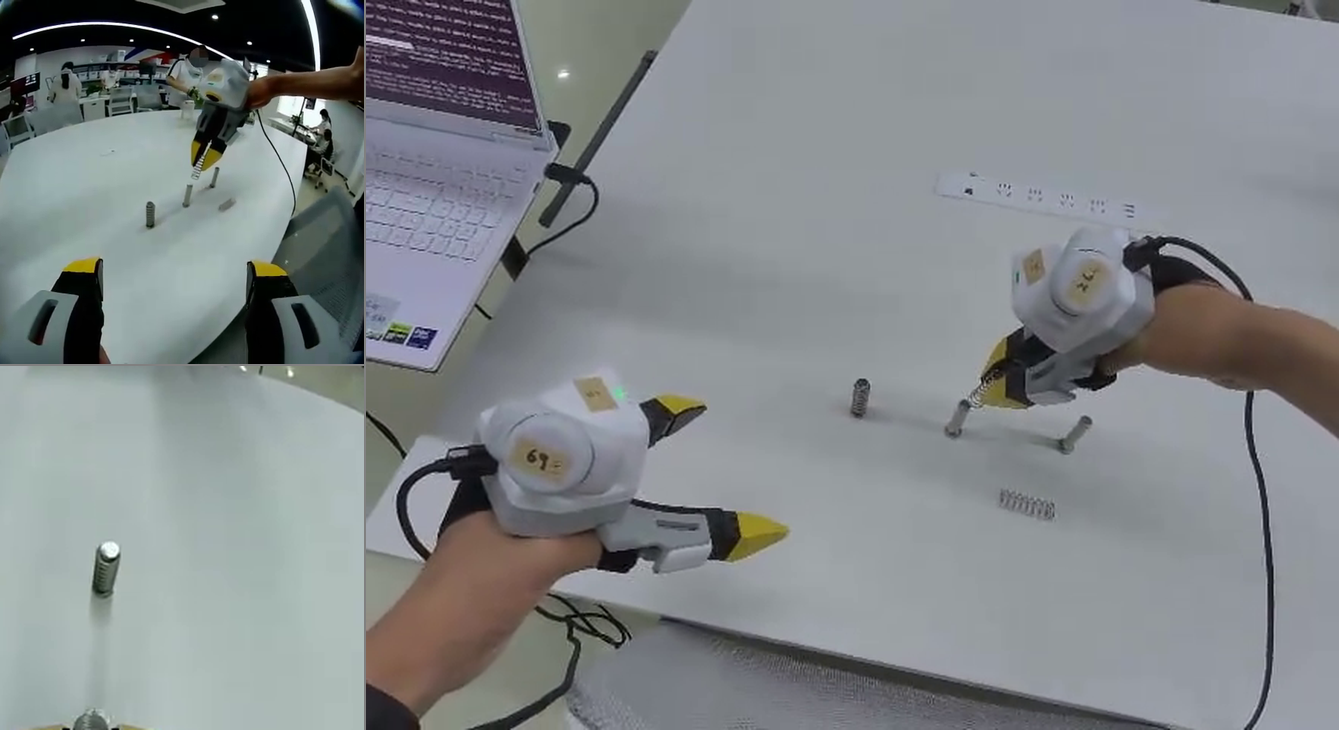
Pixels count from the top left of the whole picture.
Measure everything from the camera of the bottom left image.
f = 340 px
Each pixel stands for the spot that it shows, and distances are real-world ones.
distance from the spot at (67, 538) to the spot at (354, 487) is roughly 15.2 in
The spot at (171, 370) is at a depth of 17.8 in.
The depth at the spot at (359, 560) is 13.8 in.
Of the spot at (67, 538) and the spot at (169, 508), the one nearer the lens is the spot at (67, 538).
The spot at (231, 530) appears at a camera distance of 12.3 in.
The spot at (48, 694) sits 7.7 in from the camera.
